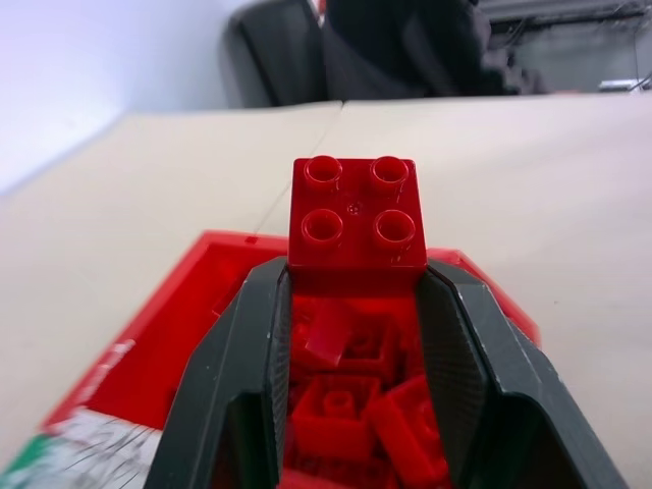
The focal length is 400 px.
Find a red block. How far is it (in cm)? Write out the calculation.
Pixel: (357, 226)
Opposite edges: (357, 159), (357, 295)
Size in pixels = 295 - 159 = 136 px
Real size ~ 3.6 cm
Distance from the camera = focal length * real size / size in pixels = 400 * 3.6 / 136 = 10.6 cm
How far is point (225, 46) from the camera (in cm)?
81.4
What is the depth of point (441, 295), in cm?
8.1
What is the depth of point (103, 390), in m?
0.163
